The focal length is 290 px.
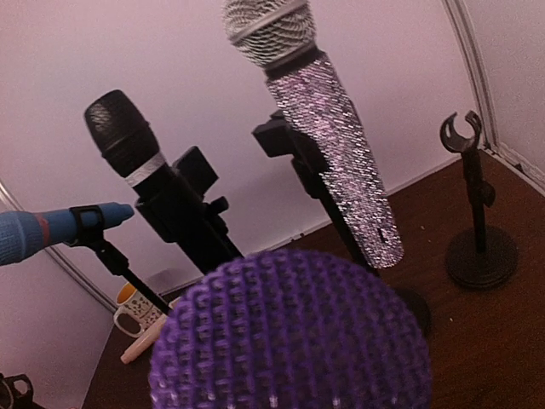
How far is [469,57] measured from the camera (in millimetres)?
436

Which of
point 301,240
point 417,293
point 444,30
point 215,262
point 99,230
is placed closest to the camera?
point 215,262

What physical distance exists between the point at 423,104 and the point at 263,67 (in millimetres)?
486

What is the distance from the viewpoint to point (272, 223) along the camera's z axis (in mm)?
657

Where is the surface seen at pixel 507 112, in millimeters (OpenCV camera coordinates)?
(467, -183, 436)

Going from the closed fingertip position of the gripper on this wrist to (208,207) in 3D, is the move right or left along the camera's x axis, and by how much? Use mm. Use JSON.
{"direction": "left", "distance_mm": 61}

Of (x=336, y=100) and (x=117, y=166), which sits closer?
(x=336, y=100)

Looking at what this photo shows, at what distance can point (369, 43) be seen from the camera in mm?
455

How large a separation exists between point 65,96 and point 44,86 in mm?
71

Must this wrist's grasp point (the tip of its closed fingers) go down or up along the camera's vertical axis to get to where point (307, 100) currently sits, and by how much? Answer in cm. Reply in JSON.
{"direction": "up", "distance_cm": 11.2}

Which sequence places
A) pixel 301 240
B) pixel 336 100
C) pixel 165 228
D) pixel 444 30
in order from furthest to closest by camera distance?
pixel 301 240, pixel 444 30, pixel 165 228, pixel 336 100

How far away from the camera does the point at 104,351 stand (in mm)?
674

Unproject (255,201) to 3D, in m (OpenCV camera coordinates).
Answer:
(-0.045, -0.003, 0.628)

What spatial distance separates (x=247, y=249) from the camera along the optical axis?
2.279ft

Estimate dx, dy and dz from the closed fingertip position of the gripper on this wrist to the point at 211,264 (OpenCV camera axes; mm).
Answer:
(-59, -1, 153)

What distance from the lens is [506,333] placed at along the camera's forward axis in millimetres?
245

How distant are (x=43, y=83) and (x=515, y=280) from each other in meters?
0.943

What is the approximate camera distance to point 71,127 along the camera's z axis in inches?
20.74

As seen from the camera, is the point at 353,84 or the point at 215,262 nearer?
the point at 215,262

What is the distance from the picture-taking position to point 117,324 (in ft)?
1.848

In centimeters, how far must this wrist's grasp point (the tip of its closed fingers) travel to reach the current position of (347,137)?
13.1

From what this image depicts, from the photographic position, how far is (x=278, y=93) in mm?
159

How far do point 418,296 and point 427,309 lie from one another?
2.5 centimetres

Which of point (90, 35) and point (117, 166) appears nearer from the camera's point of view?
point (117, 166)

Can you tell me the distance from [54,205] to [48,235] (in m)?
0.598

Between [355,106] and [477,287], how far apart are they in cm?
38.2

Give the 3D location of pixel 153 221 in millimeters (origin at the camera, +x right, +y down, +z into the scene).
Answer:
(-97, 15, 215)
